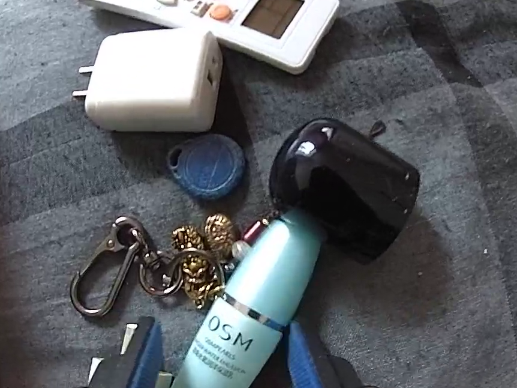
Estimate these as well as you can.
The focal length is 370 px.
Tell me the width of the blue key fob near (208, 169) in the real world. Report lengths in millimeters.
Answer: 28 mm
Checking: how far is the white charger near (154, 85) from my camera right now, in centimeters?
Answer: 13.2 cm
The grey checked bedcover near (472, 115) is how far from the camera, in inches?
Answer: 4.9 in
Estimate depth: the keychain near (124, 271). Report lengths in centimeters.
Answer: 14.4 cm
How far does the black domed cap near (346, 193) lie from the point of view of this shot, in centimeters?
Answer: 10.3 cm
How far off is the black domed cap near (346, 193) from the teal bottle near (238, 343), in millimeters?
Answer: 57 mm
